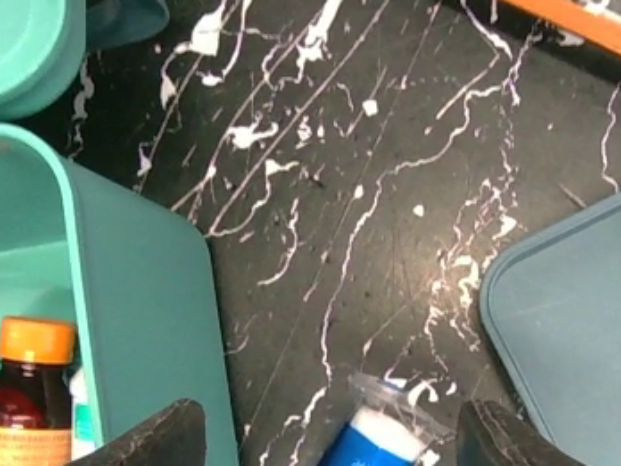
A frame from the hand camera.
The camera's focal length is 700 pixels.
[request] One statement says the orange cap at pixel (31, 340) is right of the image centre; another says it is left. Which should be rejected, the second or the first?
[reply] the first
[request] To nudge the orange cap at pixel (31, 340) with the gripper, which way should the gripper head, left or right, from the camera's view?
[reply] left
